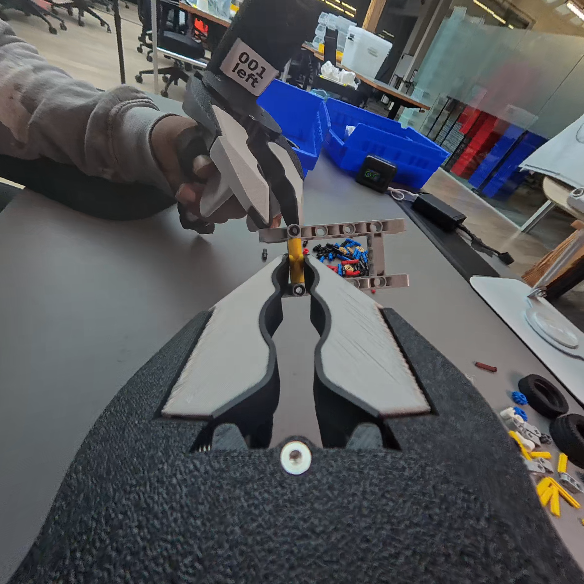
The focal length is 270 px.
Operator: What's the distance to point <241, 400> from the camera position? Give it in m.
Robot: Approximately 0.067 m
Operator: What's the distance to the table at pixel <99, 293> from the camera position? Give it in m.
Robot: Approximately 0.222 m
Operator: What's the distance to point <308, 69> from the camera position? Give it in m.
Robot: Approximately 4.544 m
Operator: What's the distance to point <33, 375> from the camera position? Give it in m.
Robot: Approximately 0.171 m
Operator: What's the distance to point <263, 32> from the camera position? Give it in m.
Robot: Approximately 0.190 m
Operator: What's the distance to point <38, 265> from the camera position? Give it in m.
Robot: Approximately 0.223 m
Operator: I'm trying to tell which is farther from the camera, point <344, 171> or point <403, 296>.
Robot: Point <344, 171>
